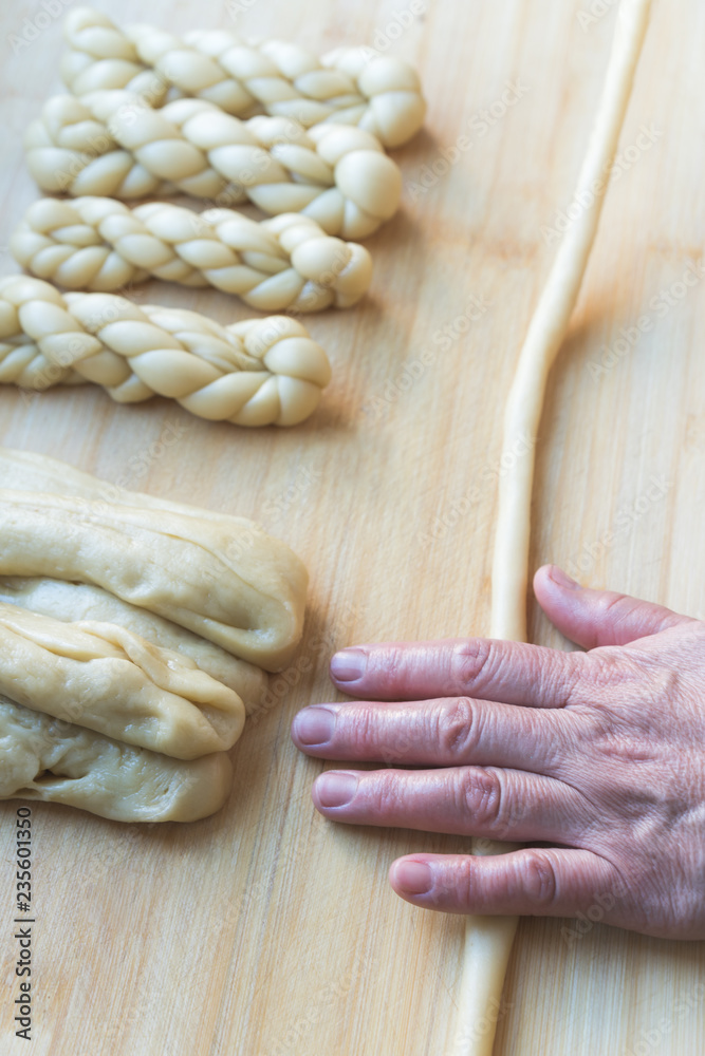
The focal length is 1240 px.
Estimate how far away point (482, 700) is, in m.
0.338
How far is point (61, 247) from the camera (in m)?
0.402
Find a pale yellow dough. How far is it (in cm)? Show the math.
Location: (215, 161)
Edge pixels: (28, 132), (399, 186)
Size in pixels = sqrt((399 - 28)**2 + (186 - 132)**2) = 375 px
Actual size ~ 12.5 cm
Depth = focal length * actual size / size in pixels = 1240 * 12.5 / 375 = 41.3 cm
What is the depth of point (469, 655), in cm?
34.3
